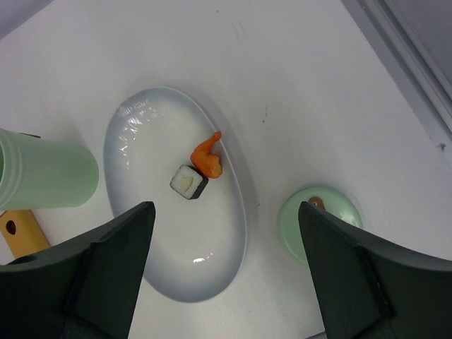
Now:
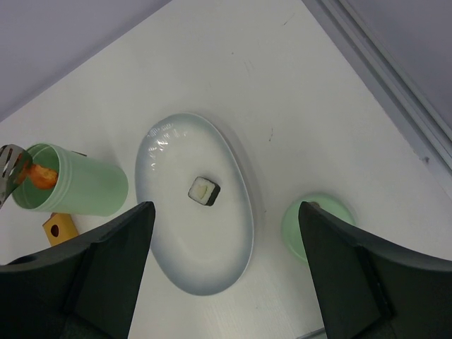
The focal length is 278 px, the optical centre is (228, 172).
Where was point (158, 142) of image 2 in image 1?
[130, 122]
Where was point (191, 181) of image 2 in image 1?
[174, 170]
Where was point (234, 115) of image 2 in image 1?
[222, 90]
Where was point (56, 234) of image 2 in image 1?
[12, 232]
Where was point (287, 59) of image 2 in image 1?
[284, 22]
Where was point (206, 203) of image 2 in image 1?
[191, 197]
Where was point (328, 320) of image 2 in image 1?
on the gripper
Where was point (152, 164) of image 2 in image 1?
[124, 149]
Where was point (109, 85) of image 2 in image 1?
[67, 49]
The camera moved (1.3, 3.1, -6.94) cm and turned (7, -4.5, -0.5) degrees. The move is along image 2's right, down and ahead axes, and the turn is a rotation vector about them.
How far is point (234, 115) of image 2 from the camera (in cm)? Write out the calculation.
Match in image 1: (222, 90)
Lens distortion: small
With the camera's turn undone = (222, 90) rotated by (-7, 4.5, 0.5) degrees = (244, 126)
Disparity in y = 126 - 115 = 11 px
Pixels from centre = 126 - 172 = -46 px
Depth = (focal length * move down - pixels from centre * move ahead) / disparity = (278 * 3.1 - (-46) * (-6.94)) / 11 = (861.8 - 319.24) / 11 = 542.56 / 11 = 49.3 cm
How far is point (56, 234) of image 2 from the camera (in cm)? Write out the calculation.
Match in image 1: (12, 232)
Lens distortion: small
With the camera's turn undone = (12, 232) rotated by (-7, 4.5, 0.5) degrees = (38, 262)
Disparity in y = 262 - 234 = 28 px
Pixels from centre = 262 - 172 = 90 px
Depth = (focal length * move down - pixels from centre * move ahead) / disparity = (278 * 3.1 - 90 * (-6.94)) / 28 = (861.8 - (-624.6)) / 28 = 1486.4 / 28 = 53.1 cm
